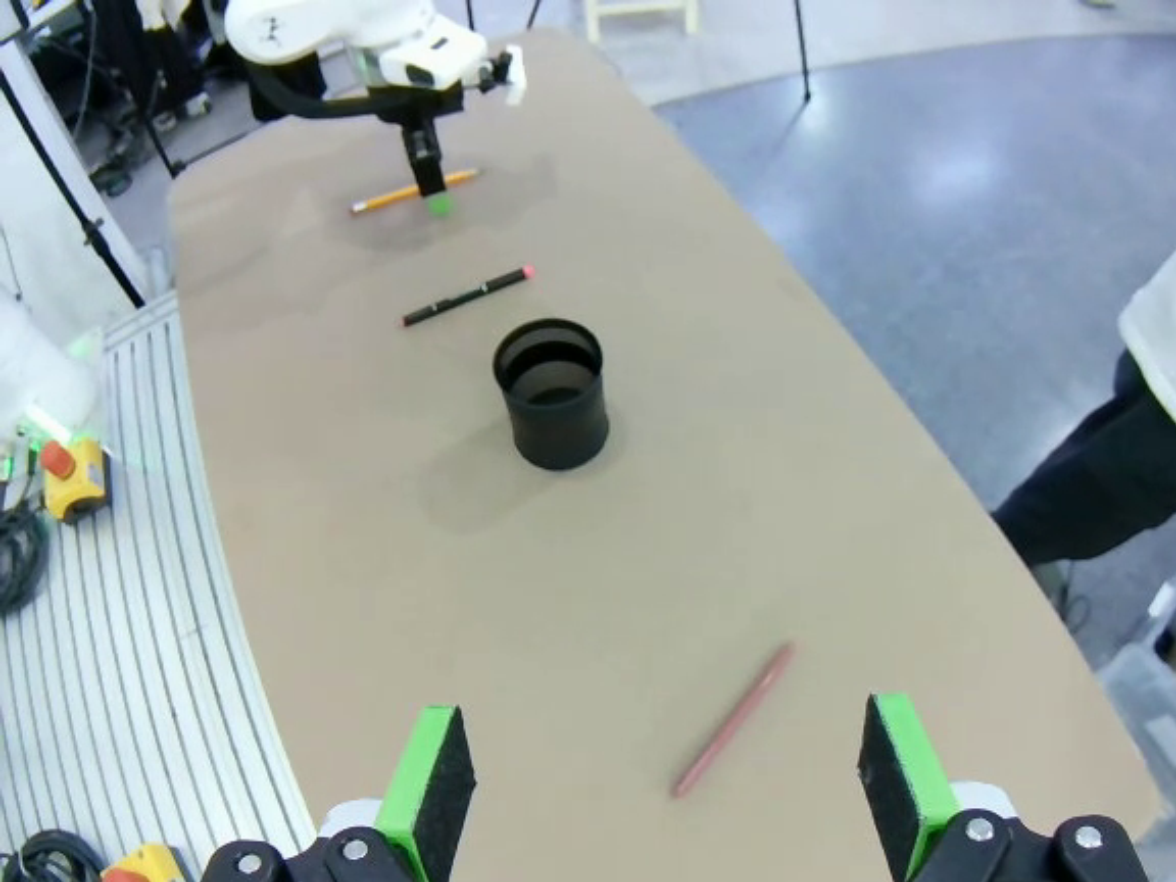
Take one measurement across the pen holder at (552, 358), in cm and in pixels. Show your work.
Real span: about 12.0 cm
Edge pixels: (535, 321), (578, 463)
Apparent span = sqrt((578 - 535)^2 + (463 - 321)^2) = 148 px
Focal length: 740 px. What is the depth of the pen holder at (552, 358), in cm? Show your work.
Depth = focal length * real span / apparent span = 740 * 12.0 / 148 = 60.0 cm
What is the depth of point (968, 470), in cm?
169.4
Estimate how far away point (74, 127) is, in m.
2.14
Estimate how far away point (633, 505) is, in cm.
59.8
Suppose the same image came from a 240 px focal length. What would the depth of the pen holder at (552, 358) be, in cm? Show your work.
Depth = focal length * real span / apparent span = 240 * 12.0 / 148 = 19.5 cm
